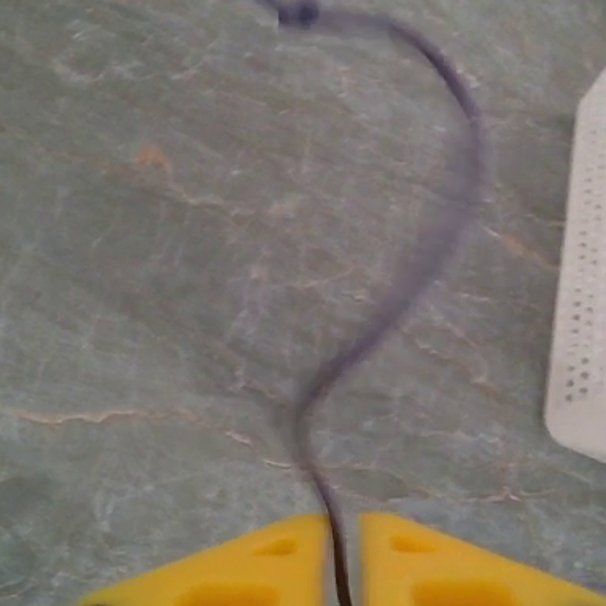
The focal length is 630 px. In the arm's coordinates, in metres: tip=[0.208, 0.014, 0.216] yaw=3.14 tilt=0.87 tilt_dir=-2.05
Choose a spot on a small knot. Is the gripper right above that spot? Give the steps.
Small knot: at (298, 11)
Where the gripper would land: (120, 519)
Offset right in the image ≈ 0.081 m
Offset up in the image ≈ 0.301 m
Image right, in the arm's axes = (cos(yaw), sin(yaw)) = (cos(3.14), sin(3.14)) = (-1.000, 0.002)
Image up, in the arm's axes = (-sin(yaw), cos(yaw)) = (-0.002, -1.000)
Move = offset right × image right + offset up × image up = 0.081 × (-1.000, 0.002) + 0.301 × (-0.002, -1.000) = (-0.082, -0.301) m
New position = tip + move = (0.208, 0.014) + (-0.082, -0.301) = (0.126, -0.287) m
Length of the move = √((-0.082)² + (-0.301)²) = 0.312 m
Lined up (within 0.02 m)? 0.312 ≥ 0.02, so no
